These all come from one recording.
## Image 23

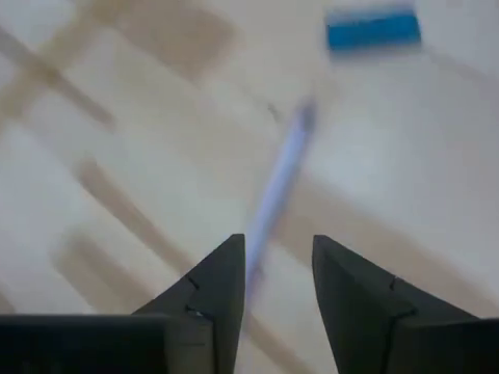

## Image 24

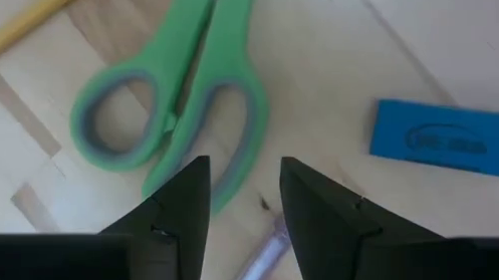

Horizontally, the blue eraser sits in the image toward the right.
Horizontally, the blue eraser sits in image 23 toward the right.
